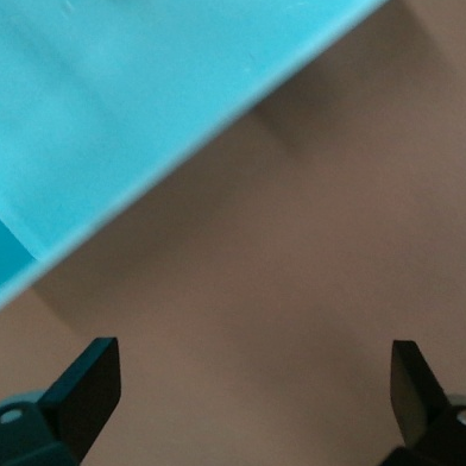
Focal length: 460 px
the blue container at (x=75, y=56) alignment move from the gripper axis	12cm left, 14cm up.
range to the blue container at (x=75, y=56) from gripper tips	23cm.
